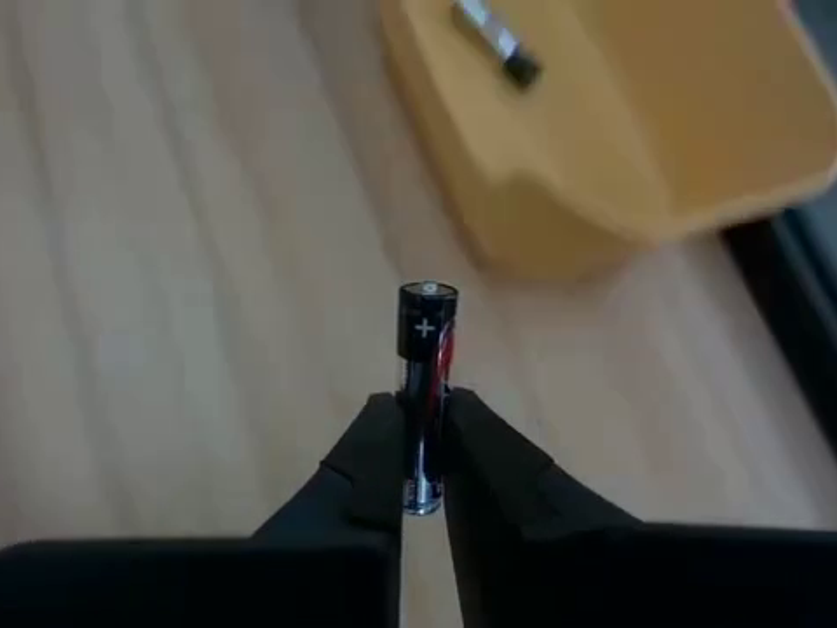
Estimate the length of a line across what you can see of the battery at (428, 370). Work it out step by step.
Actual span: about 4.0 cm
Edge pixels: (428, 281), (428, 513)
Span in the image = 513 - 281 = 232 px
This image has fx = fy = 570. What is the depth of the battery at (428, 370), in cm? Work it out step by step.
Depth = focal length * actual span / span in the image = 570 * 4.0 / 232 = 9.8 cm
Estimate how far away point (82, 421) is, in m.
0.149
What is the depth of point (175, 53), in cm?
18.7
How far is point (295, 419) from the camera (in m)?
0.161
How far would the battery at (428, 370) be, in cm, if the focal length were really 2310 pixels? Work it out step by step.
Depth = focal length * actual span / span in the image = 2310 * 4.0 / 232 = 39.8 cm
